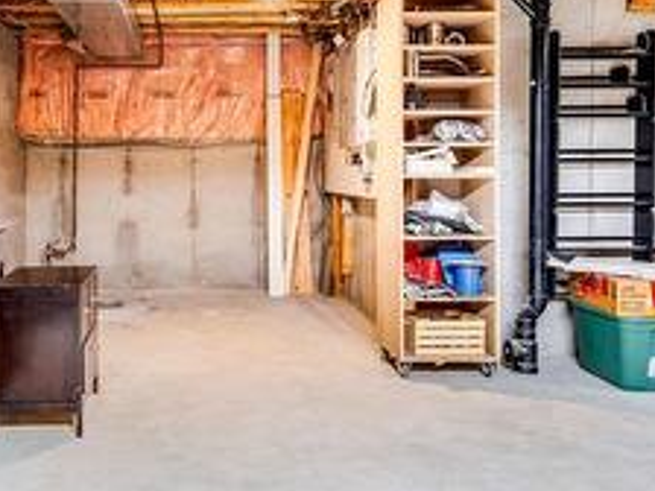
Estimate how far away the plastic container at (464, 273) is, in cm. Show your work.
Opposite edges: (440, 273), (485, 273)
Physical size ≈ 27.0 cm
Apparent size = 485 − 440 = 45 px
Focal length ≈ 670 px
Distance from the camera = focal length × physical size / apparent size = 670 × 27.0 / 45 = 402.0 cm
